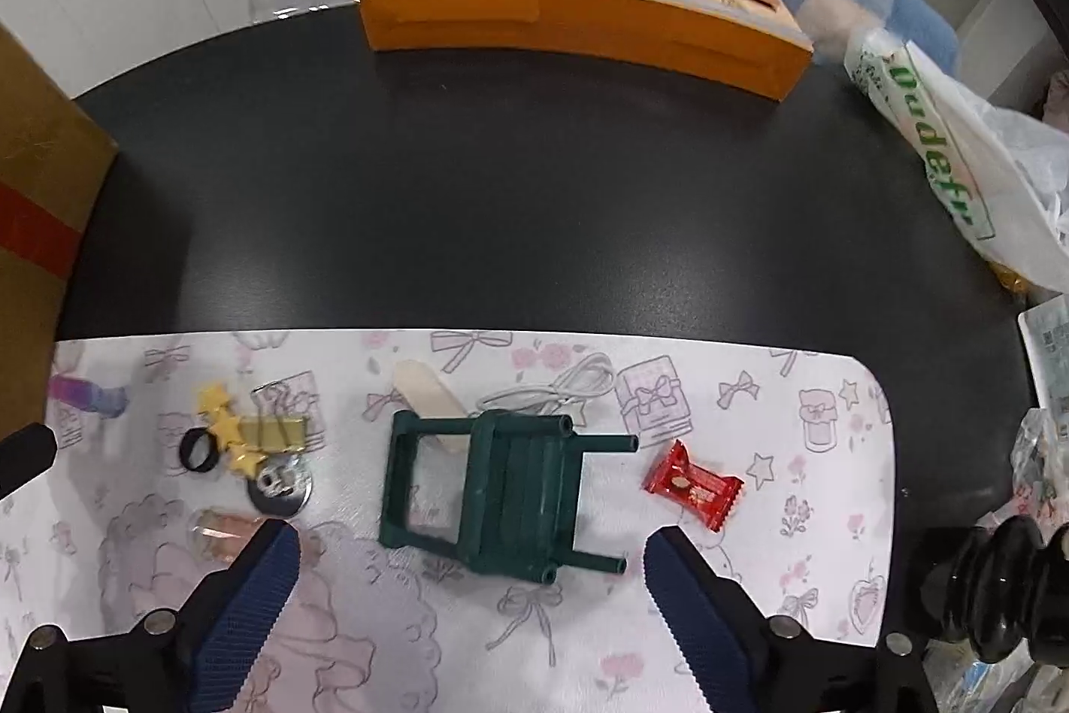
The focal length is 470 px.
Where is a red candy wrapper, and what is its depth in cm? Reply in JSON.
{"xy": [694, 485], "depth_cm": 20.2}
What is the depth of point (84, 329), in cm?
25.4
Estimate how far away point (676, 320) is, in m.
0.231
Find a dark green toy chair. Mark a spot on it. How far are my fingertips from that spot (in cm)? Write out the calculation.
Where the fingertips would meet: pixel (472, 530), depth ≈ 12.9 cm
Dark green toy chair: pixel (506, 496), depth ≈ 18.4 cm
Ahead = object depth - fingertip depth = 18.4 - 12.9 = 5.5 cm
Right of the fingertips ≈ 1.4 cm
Down from the fingertips ≈ 0.1 cm
Straight-line distance = √(ahead² + right² + down²) = √(5.5² + 1.4² + 0.1²) = 5.7 cm
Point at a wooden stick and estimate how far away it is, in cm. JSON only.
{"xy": [427, 391], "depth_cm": 23.0}
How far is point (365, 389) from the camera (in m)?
0.232
